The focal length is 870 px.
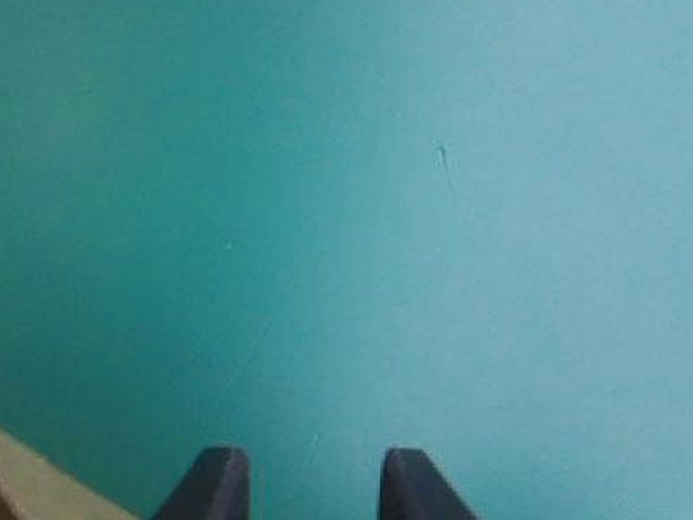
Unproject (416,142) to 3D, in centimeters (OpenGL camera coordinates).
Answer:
(2.8, 4.8, -35.9)

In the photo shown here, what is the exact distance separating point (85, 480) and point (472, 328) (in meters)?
0.166

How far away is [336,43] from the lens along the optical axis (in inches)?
14.93

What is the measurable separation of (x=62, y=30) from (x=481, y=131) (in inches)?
8.00

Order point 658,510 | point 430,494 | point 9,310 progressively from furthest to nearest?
1. point 9,310
2. point 658,510
3. point 430,494

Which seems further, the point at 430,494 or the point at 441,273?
the point at 441,273

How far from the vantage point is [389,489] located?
10.7 cm

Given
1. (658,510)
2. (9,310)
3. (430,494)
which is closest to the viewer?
(430,494)

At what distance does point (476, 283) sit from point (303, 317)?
0.069 meters

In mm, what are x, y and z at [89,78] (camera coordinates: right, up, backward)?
(-118, 83, -399)

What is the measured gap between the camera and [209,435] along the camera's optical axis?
34.2 cm

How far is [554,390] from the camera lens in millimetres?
320

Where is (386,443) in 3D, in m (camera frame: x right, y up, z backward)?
(0.015, -0.069, -0.328)

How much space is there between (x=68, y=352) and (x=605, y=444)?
0.216m

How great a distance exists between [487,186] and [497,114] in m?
0.031

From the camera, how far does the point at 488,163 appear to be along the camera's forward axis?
0.349 metres

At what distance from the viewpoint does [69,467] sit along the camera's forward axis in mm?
350

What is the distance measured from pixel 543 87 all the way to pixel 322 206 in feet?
0.325

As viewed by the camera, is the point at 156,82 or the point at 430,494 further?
the point at 156,82

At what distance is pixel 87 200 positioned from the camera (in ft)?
1.252

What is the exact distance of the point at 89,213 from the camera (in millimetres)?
380

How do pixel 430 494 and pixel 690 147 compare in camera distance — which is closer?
pixel 430 494

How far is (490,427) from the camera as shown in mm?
321
